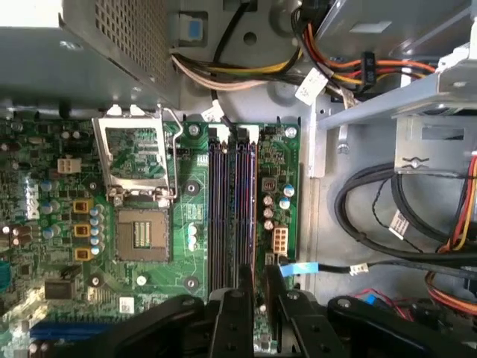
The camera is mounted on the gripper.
Is the breadth of the square processor socket located at (141,229) smaller than 1 inch?
A: Yes
B: No
Answer: B
